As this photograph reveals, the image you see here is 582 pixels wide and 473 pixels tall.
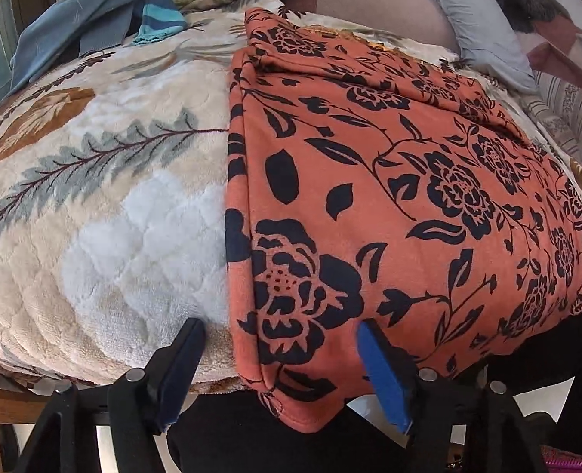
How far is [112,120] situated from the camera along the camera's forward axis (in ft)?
0.499

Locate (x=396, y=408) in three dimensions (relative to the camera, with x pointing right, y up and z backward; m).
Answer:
(0.033, -0.052, -0.064)

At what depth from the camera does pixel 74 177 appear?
0.392 ft

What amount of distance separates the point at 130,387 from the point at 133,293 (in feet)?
0.179

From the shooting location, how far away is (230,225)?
0.376ft

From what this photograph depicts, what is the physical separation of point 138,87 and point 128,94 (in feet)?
0.036

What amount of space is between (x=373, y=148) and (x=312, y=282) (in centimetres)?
9.8

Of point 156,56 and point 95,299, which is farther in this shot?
point 156,56

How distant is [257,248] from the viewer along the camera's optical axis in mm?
113

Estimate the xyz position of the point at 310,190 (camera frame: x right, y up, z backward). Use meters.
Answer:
(0.010, 0.023, -0.130)

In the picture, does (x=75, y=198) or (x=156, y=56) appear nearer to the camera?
(x=75, y=198)

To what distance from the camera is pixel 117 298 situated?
0.101 m

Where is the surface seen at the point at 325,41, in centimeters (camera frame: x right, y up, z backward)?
(4.9, 25.9, -27.8)

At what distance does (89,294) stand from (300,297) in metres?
0.102

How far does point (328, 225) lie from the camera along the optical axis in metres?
0.124

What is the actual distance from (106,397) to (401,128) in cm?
23.3

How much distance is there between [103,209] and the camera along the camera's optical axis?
11.2 cm

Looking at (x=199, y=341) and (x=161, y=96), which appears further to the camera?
(x=161, y=96)

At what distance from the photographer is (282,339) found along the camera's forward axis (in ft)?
0.353

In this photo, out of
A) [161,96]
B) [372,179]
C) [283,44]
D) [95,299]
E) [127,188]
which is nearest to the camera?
[95,299]

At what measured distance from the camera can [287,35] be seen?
227 mm

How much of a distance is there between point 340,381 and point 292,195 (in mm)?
94

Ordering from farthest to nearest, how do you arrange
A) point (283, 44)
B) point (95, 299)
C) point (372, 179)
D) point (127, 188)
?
point (283, 44) → point (372, 179) → point (127, 188) → point (95, 299)
